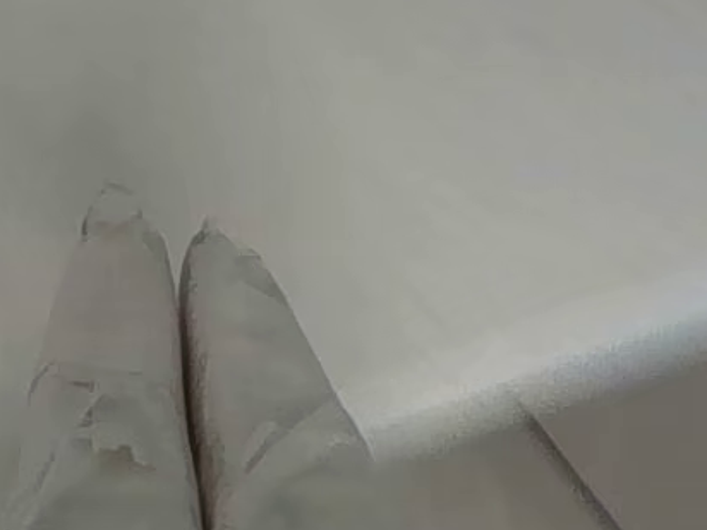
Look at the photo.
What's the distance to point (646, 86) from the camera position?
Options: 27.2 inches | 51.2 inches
27.2 inches
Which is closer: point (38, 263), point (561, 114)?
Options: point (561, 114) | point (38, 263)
point (38, 263)
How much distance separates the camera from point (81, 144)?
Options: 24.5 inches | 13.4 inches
24.5 inches
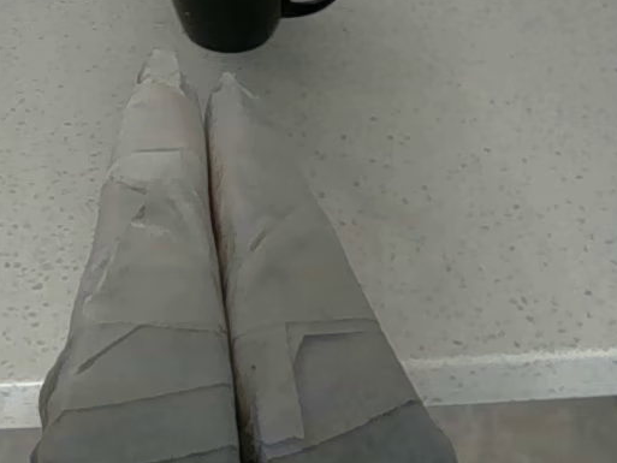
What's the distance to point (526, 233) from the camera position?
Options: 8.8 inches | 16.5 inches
16.5 inches
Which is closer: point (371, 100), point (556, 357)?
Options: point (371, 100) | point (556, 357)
point (556, 357)
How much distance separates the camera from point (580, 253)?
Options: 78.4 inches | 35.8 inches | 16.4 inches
16.4 inches
